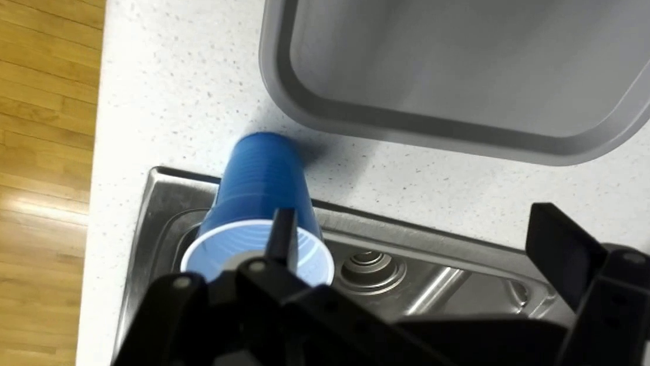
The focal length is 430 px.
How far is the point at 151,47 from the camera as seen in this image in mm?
277

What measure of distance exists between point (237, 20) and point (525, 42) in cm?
19.1

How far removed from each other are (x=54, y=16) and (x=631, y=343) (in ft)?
4.355

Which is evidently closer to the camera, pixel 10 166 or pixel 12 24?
pixel 12 24

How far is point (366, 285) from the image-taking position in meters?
0.452

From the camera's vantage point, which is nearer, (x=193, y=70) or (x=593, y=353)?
(x=593, y=353)

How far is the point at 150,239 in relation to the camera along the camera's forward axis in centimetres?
37.6

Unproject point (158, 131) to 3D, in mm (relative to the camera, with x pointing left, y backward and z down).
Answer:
(122, -317, -38)

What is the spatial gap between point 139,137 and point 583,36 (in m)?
0.320

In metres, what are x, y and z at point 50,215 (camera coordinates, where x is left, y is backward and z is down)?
(0.949, -1.506, 0.112)

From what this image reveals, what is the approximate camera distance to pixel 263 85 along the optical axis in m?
0.298

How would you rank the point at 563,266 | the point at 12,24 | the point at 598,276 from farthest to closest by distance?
the point at 12,24 > the point at 563,266 > the point at 598,276

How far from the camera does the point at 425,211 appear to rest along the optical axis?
15.32 inches

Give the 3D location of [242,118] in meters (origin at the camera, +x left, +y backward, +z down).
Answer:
(0.060, -0.315, -0.047)

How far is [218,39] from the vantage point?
27.6 cm

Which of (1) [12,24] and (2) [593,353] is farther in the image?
(1) [12,24]

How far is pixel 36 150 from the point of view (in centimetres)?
133.6

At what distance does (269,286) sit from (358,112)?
22.4 centimetres

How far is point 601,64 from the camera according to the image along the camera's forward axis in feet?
0.991

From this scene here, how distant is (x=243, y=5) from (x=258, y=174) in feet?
0.341

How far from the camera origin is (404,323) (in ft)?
0.310

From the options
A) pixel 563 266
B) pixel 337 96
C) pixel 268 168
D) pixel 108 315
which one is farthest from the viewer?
pixel 108 315
